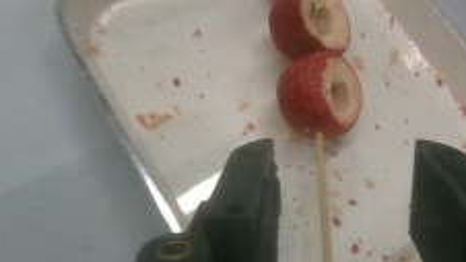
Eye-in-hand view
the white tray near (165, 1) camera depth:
16.9 cm
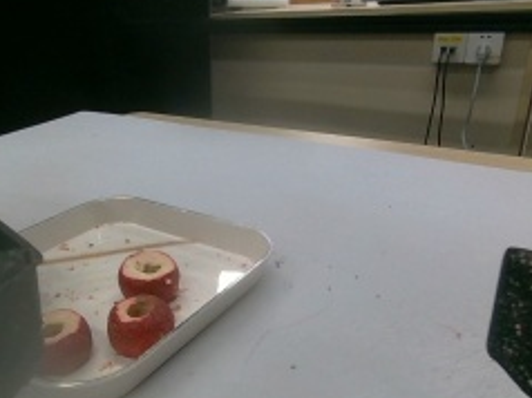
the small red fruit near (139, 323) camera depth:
20.6 cm
